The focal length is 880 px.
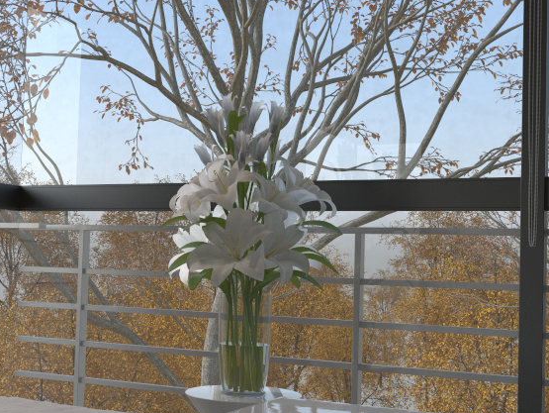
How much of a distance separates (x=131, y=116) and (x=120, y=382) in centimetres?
1353

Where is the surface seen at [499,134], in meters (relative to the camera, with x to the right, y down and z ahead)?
(1.09, -0.35, 4.37)

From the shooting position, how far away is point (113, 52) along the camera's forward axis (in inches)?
224

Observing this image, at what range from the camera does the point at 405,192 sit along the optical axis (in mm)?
2620

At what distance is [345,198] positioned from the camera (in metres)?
2.69

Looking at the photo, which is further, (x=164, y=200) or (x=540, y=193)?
(x=164, y=200)

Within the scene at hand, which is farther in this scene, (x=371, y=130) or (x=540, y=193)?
(x=371, y=130)

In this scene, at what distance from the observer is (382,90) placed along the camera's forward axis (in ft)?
15.2

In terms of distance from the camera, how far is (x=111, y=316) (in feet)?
49.8

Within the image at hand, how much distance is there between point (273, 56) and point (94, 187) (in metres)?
2.26

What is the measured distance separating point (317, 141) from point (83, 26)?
10616 mm

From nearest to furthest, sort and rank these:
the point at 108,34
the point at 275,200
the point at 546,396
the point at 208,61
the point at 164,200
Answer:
the point at 275,200
the point at 164,200
the point at 108,34
the point at 208,61
the point at 546,396

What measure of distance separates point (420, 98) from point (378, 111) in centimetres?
26

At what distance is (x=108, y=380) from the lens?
7.23 metres

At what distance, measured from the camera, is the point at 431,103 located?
4.62m

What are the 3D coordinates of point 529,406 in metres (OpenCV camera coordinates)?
(0.69, 0.54, 2.42)

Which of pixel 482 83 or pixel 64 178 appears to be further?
pixel 64 178

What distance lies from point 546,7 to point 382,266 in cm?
222

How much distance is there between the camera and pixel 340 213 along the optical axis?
4.77 meters

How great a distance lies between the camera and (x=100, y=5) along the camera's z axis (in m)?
5.78

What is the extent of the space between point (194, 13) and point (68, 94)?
1063mm

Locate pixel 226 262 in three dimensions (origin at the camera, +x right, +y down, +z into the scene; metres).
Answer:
(-0.12, 0.14, 2.15)

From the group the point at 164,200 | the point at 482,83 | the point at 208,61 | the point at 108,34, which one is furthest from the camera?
the point at 208,61
